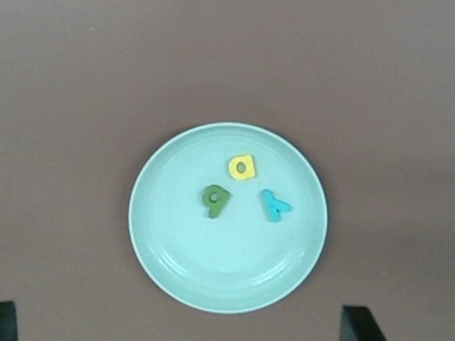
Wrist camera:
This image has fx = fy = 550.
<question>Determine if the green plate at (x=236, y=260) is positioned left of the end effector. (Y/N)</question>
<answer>N</answer>
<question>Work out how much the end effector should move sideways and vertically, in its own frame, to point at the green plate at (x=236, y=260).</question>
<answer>right: 3.2 centimetres, then down: 13.8 centimetres</answer>
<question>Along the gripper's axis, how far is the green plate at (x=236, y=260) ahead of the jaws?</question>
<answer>40.0 centimetres</answer>
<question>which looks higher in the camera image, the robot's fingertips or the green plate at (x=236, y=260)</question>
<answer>the green plate at (x=236, y=260)</answer>
